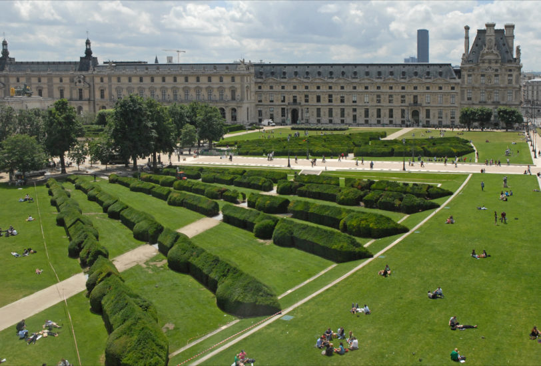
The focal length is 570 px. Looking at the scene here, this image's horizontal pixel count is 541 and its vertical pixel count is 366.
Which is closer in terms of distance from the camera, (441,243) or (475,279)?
(475,279)

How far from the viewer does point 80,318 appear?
3534 centimetres

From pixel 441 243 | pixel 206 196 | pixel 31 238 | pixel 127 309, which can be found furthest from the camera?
pixel 206 196

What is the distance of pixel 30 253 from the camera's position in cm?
4828

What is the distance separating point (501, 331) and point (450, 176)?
44924mm

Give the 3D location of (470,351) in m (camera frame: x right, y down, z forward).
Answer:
(10.10, 8.52, 28.67)

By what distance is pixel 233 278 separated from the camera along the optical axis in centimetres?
3709

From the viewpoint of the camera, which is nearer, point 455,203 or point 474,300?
point 474,300

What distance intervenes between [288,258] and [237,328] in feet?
40.9

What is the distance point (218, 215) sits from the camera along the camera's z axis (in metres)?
59.5

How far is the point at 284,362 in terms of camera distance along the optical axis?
28562mm

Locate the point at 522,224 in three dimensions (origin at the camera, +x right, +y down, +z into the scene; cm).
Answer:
(2162, 357, 4872)

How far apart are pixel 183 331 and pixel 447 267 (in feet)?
62.0

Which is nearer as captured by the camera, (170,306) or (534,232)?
(170,306)

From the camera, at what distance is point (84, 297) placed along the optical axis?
38844 mm

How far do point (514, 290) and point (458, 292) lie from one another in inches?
136

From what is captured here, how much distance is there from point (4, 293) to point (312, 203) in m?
28.5

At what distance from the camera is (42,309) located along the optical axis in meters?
36.9

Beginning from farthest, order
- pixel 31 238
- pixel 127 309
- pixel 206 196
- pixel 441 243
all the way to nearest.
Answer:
pixel 206 196 → pixel 31 238 → pixel 441 243 → pixel 127 309

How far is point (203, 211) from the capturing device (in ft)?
196

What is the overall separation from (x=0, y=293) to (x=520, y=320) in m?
33.7

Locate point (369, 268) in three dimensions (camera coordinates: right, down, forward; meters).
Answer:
(7.09, 6.13, 40.72)

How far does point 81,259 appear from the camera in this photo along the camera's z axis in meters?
44.9
